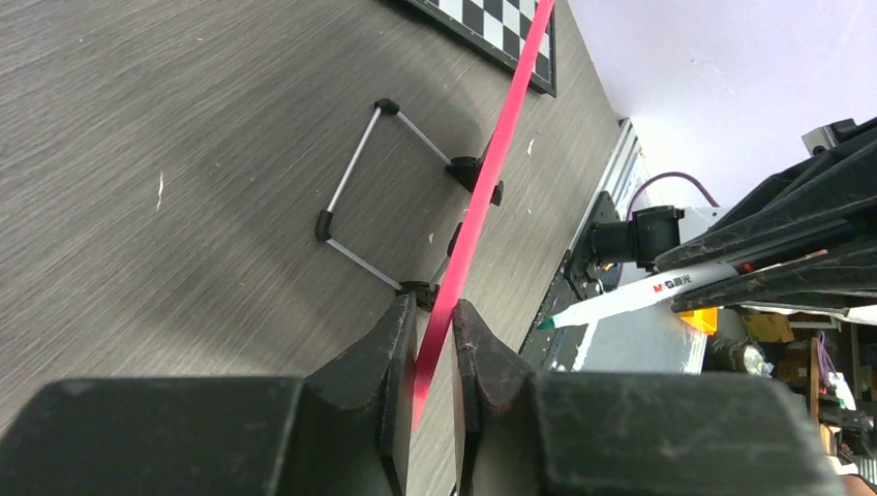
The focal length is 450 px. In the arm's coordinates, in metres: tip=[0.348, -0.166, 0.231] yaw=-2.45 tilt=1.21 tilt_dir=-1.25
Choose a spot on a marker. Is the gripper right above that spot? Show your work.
Marker: pixel (671, 283)
Spot straight below the gripper: (216, 318)
Error right in the image: about 0.076 m
Error up in the image: about 0.009 m
Image right, in the arm's axes = (cos(yaw), sin(yaw)) = (cos(-2.45), sin(-2.45)) = (-0.770, -0.638)
Image up, in the arm's axes = (-sin(yaw), cos(yaw)) = (0.638, -0.770)
Move = error right * image right + error up * image up = 0.076 * (-0.770, -0.638) + 0.009 * (0.638, -0.770) = (-0.053, -0.055) m
Goal = tip + move = (0.348, -0.166) + (-0.053, -0.055) = (0.295, -0.221) m
Length of the move = sqrt((-0.053)^2 + (-0.055)^2) = 0.076 m
Lined up (within 0.02 m)? 0.076 >= 0.02, so no
